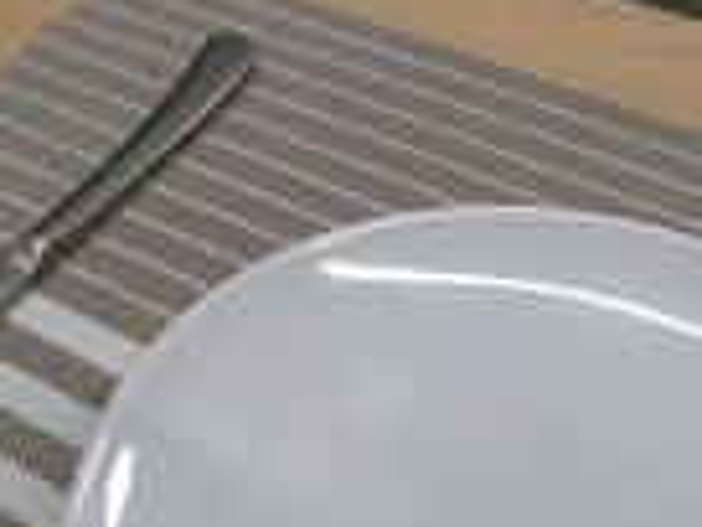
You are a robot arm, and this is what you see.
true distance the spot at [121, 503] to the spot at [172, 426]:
24 mm
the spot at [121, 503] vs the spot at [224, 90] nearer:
The spot at [121, 503]
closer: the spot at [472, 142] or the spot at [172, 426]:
The spot at [172, 426]
